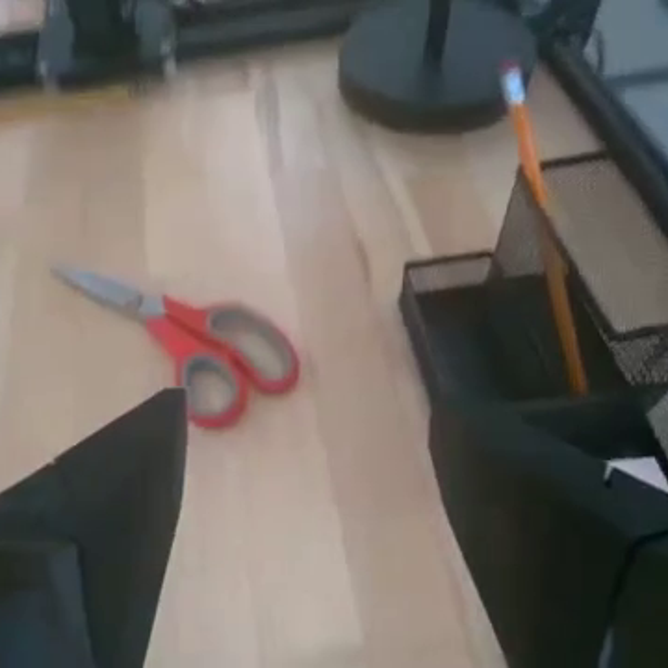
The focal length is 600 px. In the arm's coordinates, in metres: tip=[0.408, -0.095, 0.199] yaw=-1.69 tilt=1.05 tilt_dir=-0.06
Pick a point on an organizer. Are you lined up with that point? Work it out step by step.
Organizer: pixel (513, 349)
Going straight down, the gripper lands at: (326, 662)
Offset right in the image ≈ 0.114 m
Offset up in the image ≈ 0.151 m
Image right, in the arm's axes = (cos(yaw), sin(yaw)) = (cos(-1.69), sin(-1.69)) = (-0.119, -0.993)
Image up, in the arm's axes = (-sin(yaw), cos(yaw)) = (0.993, -0.119)
Move = offset right * image right + offset up * image up = 0.114 * (-0.119, -0.993) + 0.151 * (0.993, -0.119) = (0.136, -0.131) m
Goal = tip + move = (0.408, -0.095) + (0.136, -0.131) = (0.544, -0.226) m
Length of the move = sqrt(0.136^2 + (-0.131)^2) = 0.189 m
Lined up (within 0.02 m)? 0.189 >= 0.02, so no
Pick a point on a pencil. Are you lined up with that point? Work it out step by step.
Pencil: pixel (548, 242)
Going straight down, the gripper lands at: (326, 662)
Offset right in the image ≈ 0.118 m
Offset up in the image ≈ 0.161 m
Image right, in the arm's axes = (cos(yaw), sin(yaw)) = (cos(-1.69), sin(-1.69)) = (-0.119, -0.993)
Image up, in the arm's axes = (-sin(yaw), cos(yaw)) = (0.993, -0.119)
Move = offset right * image right + offset up * image up = 0.118 * (-0.119, -0.993) + 0.161 * (0.993, -0.119) = (0.146, -0.136) m
Goal = tip + move = (0.408, -0.095) + (0.146, -0.136) = (0.554, -0.231) m
Length of the move = sqrt(0.146^2 + (-0.136)^2) = 0.200 m
Lined up (within 0.02 m)? 0.200 >= 0.02, so no
